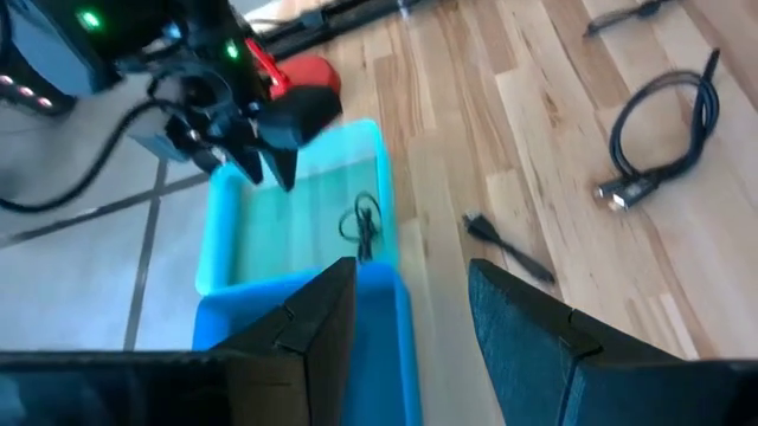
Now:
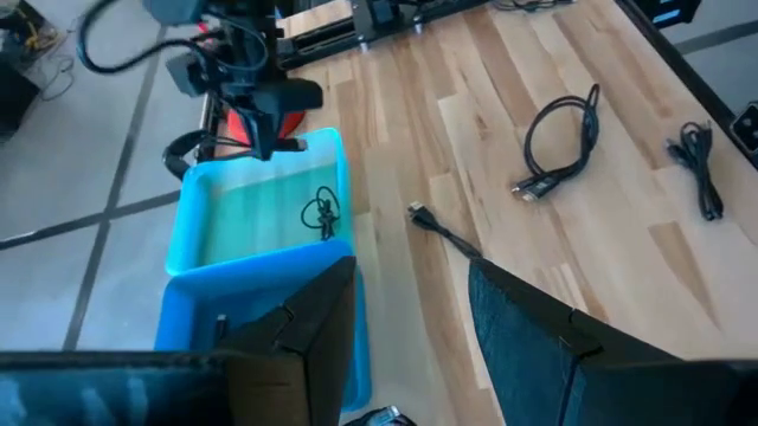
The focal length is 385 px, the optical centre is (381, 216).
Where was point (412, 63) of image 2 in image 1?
[462, 28]
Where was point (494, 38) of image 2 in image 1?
out of view
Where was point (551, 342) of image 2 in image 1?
on the gripper
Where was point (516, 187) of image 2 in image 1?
[600, 191]
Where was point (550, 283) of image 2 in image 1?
[645, 318]
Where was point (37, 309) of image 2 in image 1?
[104, 282]
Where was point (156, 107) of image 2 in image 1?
hidden
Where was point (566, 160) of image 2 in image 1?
[669, 155]
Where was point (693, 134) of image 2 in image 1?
out of view
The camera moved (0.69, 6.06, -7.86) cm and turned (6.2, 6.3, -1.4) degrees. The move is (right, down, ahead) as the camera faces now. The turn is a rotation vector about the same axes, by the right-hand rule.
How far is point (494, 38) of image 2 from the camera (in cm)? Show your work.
In image 1: out of view, so can't triangulate
Depth by eye ≈ 66.1 cm
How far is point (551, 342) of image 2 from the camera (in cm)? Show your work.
In image 1: it moves with the camera, so can't triangulate
Depth by eye ≈ 6.5 cm
